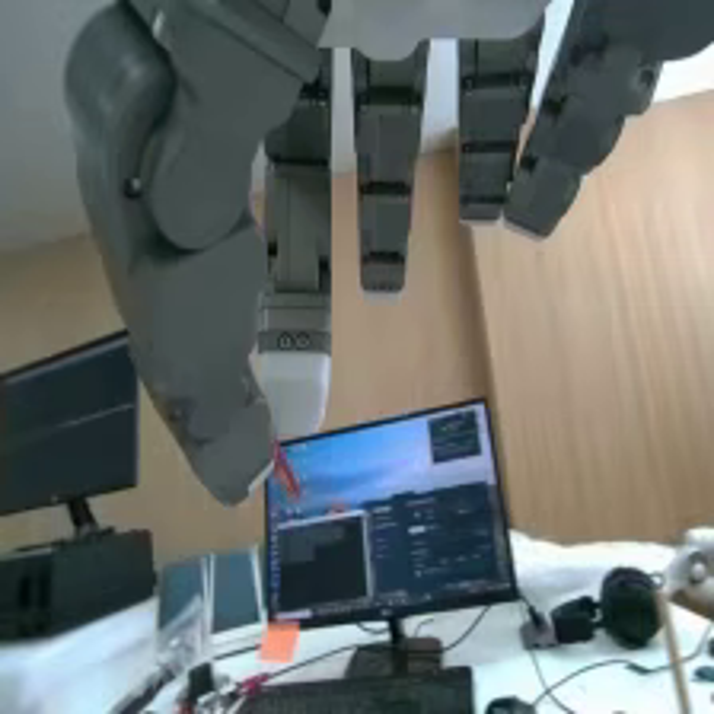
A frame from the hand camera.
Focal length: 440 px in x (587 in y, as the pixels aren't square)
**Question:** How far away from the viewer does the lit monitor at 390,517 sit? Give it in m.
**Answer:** Approx. 0.971 m.

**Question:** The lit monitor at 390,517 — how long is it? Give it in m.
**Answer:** Approx. 0.532 m.

